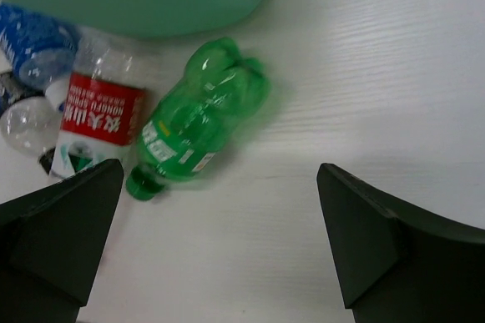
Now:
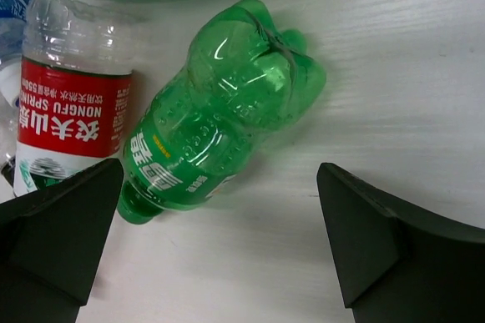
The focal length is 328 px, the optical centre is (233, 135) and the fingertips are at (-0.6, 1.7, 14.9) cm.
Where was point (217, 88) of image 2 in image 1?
[202, 87]
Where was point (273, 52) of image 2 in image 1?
[236, 66]
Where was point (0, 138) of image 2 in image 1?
[42, 135]
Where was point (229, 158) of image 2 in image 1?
[209, 137]
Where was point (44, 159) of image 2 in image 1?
[80, 142]
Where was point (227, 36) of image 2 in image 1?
[209, 56]
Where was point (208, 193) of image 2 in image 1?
[194, 166]
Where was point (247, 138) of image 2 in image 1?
[222, 121]
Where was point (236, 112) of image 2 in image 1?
[213, 101]
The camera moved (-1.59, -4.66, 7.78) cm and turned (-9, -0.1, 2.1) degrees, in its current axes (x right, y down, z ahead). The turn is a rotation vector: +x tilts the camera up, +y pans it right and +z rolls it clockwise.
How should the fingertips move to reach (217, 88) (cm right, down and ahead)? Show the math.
Same point in image 1: (202, 87)
Lens distortion: small
Corrected for the turn = (202, 87) rotated by (9, 0.1, -2.1) degrees = (199, 34)
Shift in y = 34 − 88 = -54 px
Pixels from centre = 34 − 135 = -101 px
Depth = (focal length × move down − pixels from centre × move ahead) / shift = (328 × (-4.66) − (-101) × 7.78) / (-54) = (-1528.48 − (-785.78)) / (-54) = -742.7 / (-54) = 13.8 cm
Right of the camera = (x − centre x) × depth / focal length = (217 − 233) × 13.8 / 328 = -0.7 cm
Down from the camera = (y − centre y) × depth / focal length = (88 − 135) × 13.8 / 328 = -2.0 cm
From the fingertips = (right, down, depth) − fingertips = (-0.7, -2.0, 13.8) − (-0.6, 1.7, 14.9) = (-0.1, -3.7, -1.1) cm
Between the fingers? no
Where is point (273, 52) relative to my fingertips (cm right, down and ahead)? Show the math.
Same point in image 1: (236, 66)
Lens distortion: small
Corrected for the turn = (236, 66) rotated by (9, 0.1, -2.1) degrees = (233, 10)
Shift in y = 10 − 52 = -42 px
Pixels from centre = 10 − 135 = -125 px
Depth = (focal length × move down − pixels from centre × move ahead) / shift = (328 × (-4.66) − (-125) × 7.78) / (-42) = (-1528.48 − (-972.5)) / (-42) = -555.98 / (-42) = 13.2 cm
Right of the camera = (x − centre x) × depth / focal length = (273 − 233) × 13.2 / 328 = 1.6 cm
Down from the camera = (y − centre y) × depth / focal length = (52 − 135) × 13.2 / 328 = -3.3 cm
From the fingertips = (right, down, depth) − fingertips = (1.6, -3.3, 13.2) − (-0.6, 1.7, 14.9) = (2.2, -5.0, -1.7) cm
Between the fingers? no
